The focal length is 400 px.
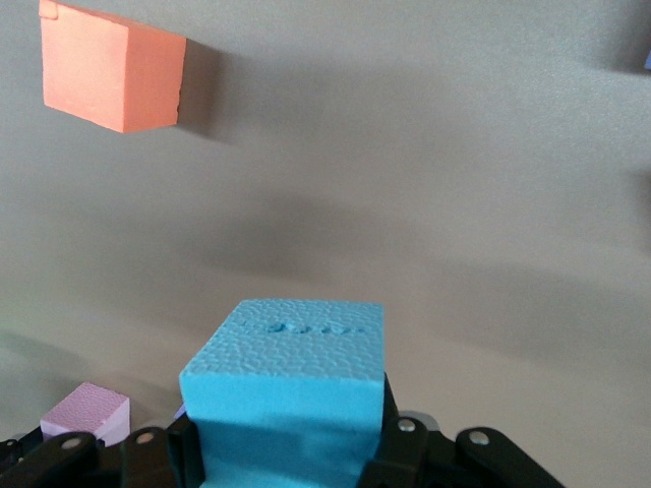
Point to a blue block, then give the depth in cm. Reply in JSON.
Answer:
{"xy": [288, 391], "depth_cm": 10.8}

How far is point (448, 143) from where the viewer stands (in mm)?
256

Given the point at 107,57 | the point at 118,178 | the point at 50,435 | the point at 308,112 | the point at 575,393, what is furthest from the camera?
the point at 50,435

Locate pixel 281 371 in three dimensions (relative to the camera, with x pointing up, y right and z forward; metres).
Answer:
(-0.035, -0.013, 0.109)

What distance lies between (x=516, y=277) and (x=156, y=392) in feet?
1.262

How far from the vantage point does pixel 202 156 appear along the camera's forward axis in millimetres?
305

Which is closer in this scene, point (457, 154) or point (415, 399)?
point (457, 154)

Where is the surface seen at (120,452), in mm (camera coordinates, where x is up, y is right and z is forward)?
(-56, -56, 105)

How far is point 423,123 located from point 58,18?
229mm

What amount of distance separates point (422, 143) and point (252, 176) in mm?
128

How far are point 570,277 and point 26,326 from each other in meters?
0.547

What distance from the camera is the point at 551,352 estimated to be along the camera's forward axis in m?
0.294

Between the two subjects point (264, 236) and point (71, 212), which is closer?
point (264, 236)

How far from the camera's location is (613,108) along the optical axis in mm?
226

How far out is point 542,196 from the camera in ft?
0.833

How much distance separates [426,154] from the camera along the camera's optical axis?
262 millimetres

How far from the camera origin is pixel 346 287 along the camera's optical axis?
31.8 cm

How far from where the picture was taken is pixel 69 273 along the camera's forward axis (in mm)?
394
